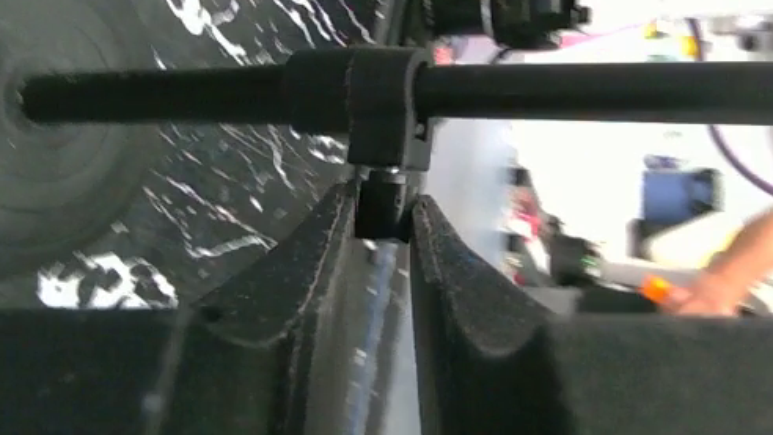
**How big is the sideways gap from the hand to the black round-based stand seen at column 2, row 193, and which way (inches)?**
4.9 inches to the left

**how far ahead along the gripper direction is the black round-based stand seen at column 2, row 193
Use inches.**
1.1 inches

